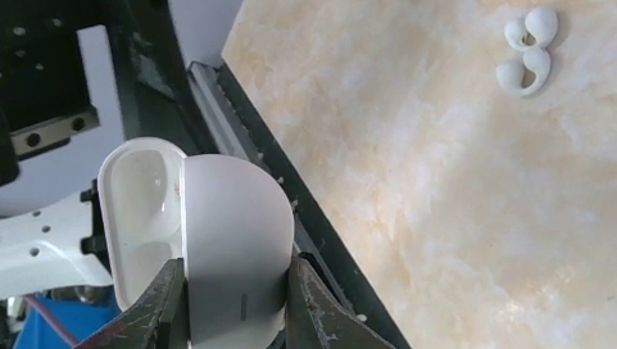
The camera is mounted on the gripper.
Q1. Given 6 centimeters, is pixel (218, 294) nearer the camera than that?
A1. No

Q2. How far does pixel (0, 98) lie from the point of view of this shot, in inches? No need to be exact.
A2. 7

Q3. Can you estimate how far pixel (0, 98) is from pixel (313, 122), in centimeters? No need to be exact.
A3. 31

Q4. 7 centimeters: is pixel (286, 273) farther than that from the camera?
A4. Yes

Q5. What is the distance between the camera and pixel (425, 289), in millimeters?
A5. 347

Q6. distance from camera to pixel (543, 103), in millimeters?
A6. 305

